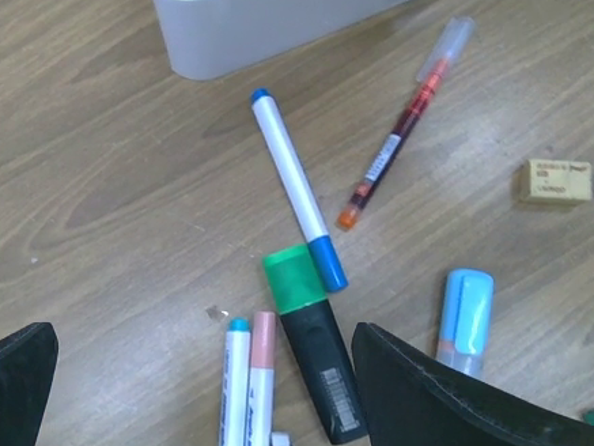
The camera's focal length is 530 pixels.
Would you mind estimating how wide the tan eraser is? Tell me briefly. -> Somewhere near 0.024 metres.
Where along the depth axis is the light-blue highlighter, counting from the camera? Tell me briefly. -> Roughly 0.274 metres.
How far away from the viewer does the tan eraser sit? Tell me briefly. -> Close to 0.287 metres.
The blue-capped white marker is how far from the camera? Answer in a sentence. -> It's about 0.295 metres away.
